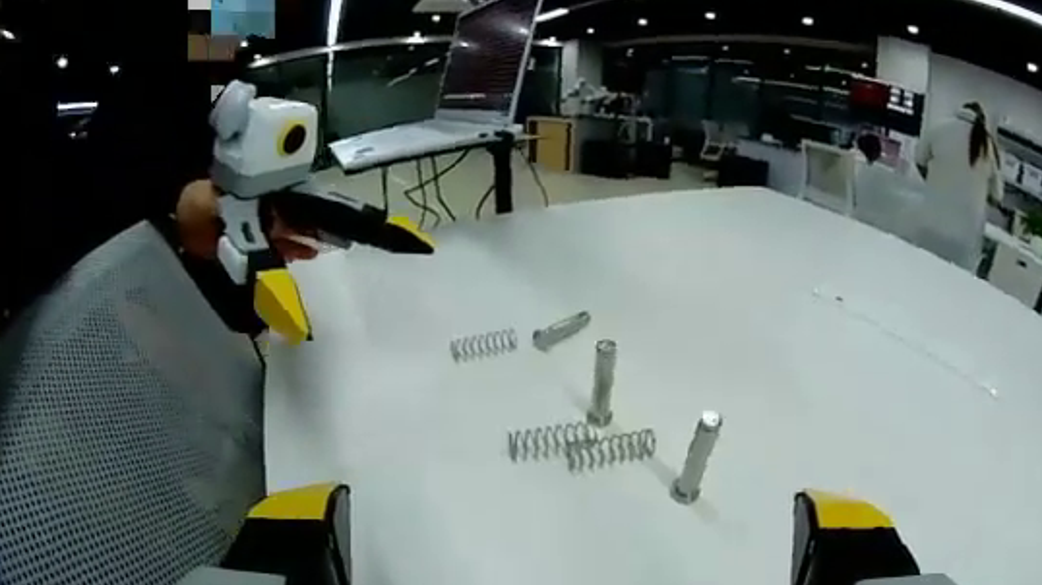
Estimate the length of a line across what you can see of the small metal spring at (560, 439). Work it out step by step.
Real size ~ 5.7 cm
Edges: (508, 446), (600, 434)
Size in the image = sqrt((600 - 508)**2 + (446 - 434)**2) = 93 px
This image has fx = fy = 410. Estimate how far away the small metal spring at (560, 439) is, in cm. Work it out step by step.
Distance from the camera = focal length * real size / size in the image = 410 * 5.7 / 93 = 25.1 cm
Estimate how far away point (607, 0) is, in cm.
395.4
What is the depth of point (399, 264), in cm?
48.1
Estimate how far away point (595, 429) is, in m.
0.253
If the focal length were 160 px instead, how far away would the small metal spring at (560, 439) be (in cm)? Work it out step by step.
Distance from the camera = focal length * real size / size in the image = 160 * 5.7 / 93 = 9.8 cm
